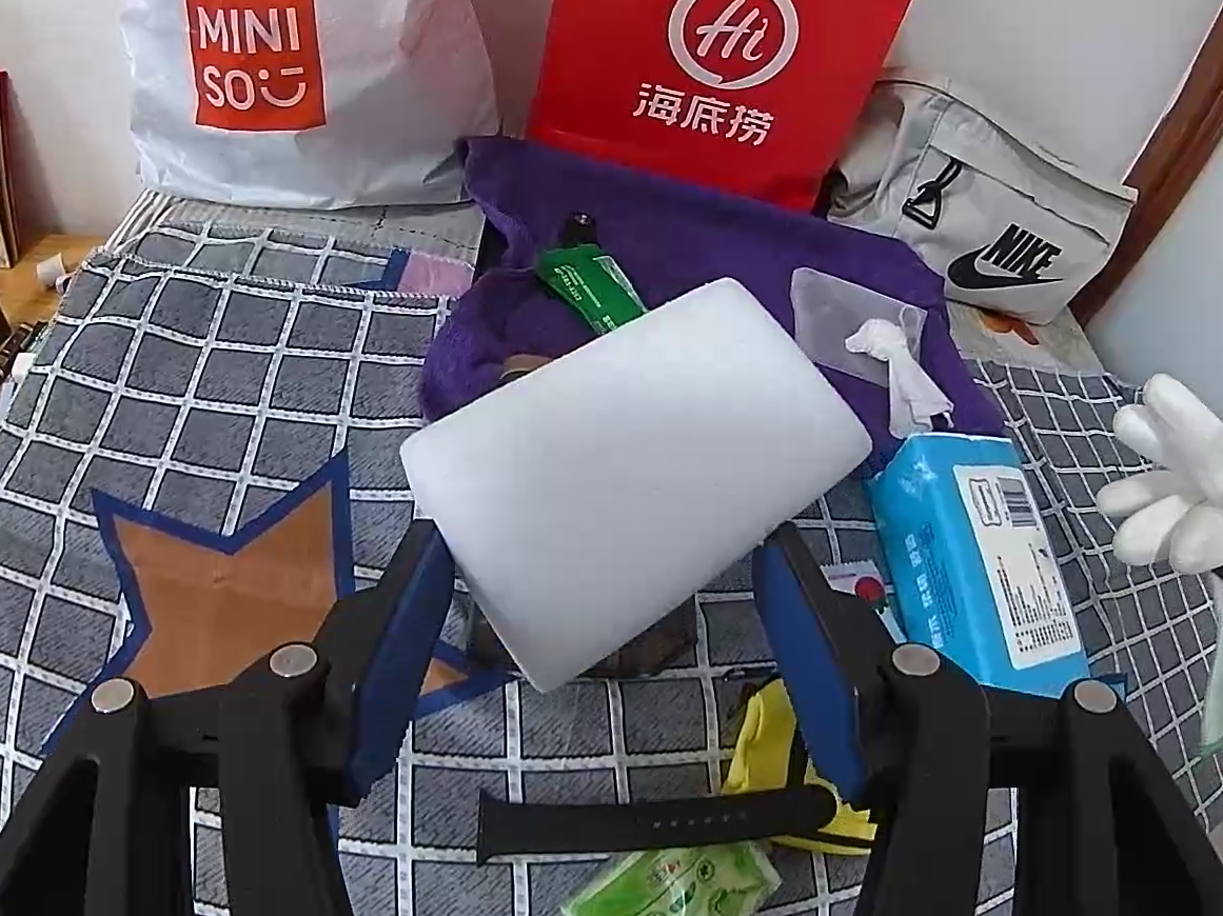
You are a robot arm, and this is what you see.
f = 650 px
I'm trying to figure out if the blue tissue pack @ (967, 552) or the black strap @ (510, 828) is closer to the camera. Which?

the black strap

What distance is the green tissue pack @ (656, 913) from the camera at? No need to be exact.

7 in

